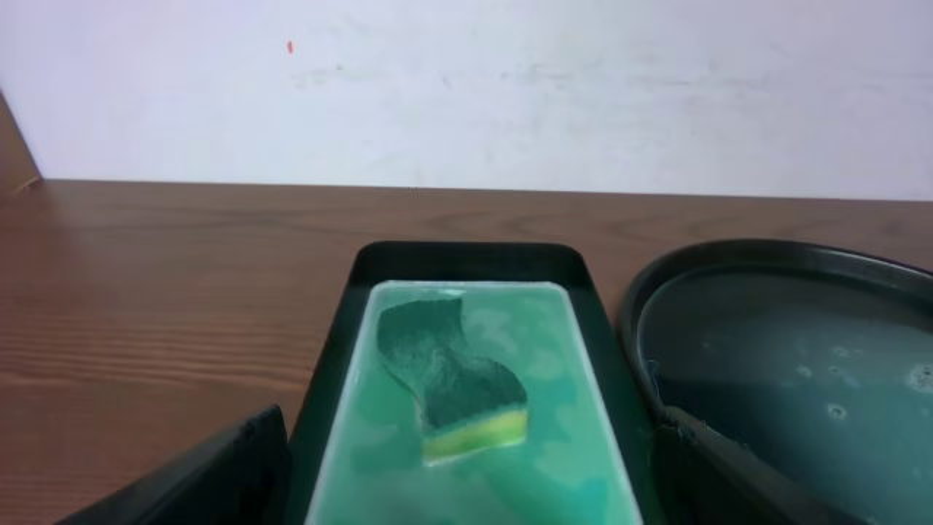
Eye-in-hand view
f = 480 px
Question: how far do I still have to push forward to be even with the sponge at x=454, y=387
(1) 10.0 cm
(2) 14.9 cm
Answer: (2)

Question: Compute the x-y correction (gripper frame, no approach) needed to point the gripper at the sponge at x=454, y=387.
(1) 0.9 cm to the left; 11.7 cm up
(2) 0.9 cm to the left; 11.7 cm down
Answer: (2)

